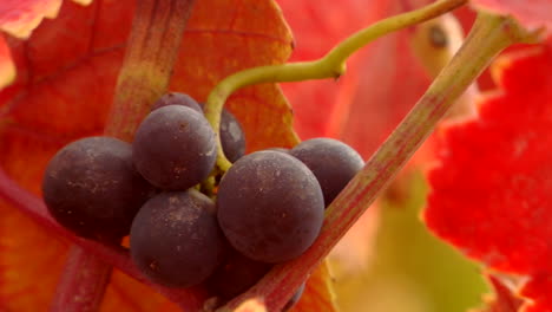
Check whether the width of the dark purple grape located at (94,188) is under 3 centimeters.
Yes.
